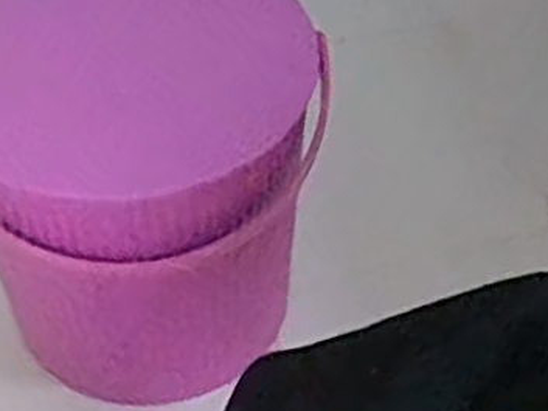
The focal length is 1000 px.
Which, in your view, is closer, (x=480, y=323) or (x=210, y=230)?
(x=480, y=323)

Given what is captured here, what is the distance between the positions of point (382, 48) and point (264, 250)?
2.146ft

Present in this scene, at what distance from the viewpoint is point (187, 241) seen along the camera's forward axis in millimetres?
632

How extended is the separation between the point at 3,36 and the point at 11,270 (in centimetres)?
17.8

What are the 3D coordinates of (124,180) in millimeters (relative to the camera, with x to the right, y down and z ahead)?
(-88, -14, 597)

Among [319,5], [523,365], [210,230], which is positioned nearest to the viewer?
[523,365]

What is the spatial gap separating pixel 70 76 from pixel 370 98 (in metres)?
0.728

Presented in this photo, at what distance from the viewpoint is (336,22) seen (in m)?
1.322

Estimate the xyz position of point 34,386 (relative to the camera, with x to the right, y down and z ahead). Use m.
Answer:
(-0.197, 0.150, 0.823)

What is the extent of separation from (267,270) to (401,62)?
64.6 cm

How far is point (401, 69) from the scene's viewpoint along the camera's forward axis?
131.5cm

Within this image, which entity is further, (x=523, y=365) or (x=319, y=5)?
(x=319, y=5)

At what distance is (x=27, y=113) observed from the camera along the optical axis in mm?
631

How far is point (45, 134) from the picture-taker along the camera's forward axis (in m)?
0.624

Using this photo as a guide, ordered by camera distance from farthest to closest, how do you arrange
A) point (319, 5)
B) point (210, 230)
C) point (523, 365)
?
point (319, 5), point (210, 230), point (523, 365)

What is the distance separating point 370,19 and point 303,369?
40.84 inches

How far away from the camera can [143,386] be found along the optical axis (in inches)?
30.76

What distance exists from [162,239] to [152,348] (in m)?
0.169

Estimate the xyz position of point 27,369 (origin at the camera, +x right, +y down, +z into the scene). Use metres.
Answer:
(-0.203, 0.136, 0.825)

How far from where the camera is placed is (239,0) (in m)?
0.698

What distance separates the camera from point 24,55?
2.192ft

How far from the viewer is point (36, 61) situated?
66.8 cm
